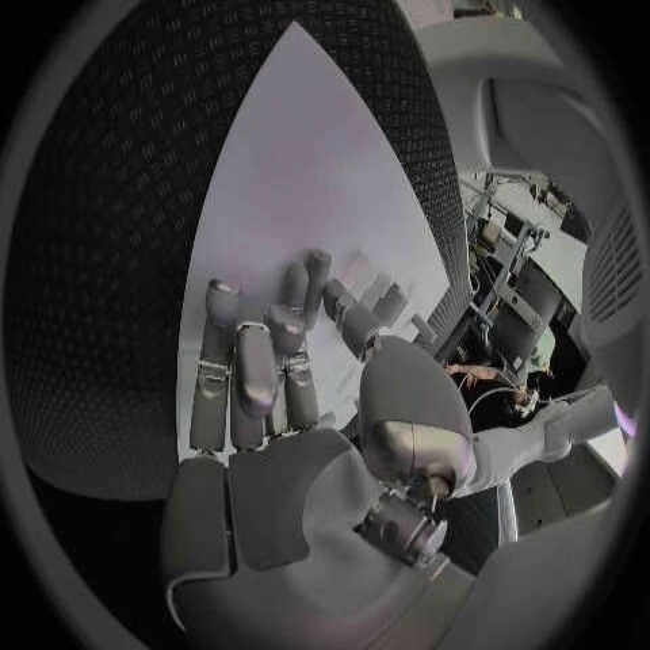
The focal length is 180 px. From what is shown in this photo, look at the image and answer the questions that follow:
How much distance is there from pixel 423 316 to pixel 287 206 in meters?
0.300

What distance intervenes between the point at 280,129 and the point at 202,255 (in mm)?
70

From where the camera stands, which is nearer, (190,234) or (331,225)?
(190,234)

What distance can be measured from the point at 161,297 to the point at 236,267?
0.051m

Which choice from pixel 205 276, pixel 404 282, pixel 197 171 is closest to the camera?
pixel 197 171

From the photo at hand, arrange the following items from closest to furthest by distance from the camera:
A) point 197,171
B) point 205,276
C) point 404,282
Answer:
point 197,171
point 205,276
point 404,282

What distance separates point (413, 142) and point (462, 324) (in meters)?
1.471

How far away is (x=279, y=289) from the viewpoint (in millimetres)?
130

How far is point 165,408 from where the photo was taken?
0.128 meters

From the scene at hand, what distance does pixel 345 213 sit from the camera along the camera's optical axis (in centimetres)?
12.1

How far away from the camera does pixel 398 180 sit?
0.124 m

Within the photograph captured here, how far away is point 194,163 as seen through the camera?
63 mm

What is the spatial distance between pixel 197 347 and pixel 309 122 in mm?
140

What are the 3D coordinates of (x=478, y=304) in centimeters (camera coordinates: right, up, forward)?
(115.4, 11.4, 102.0)

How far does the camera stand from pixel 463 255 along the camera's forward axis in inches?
11.42

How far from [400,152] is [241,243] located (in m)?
0.130

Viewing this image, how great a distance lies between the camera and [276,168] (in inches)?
3.32

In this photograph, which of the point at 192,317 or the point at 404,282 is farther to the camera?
the point at 404,282

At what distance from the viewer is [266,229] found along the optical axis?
10.1 centimetres

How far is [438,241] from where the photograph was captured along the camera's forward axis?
0.681 feet

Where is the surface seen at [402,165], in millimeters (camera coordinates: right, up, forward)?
(68, 103, 118)

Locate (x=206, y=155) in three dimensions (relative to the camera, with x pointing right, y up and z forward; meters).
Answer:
(-0.056, 0.067, 0.064)
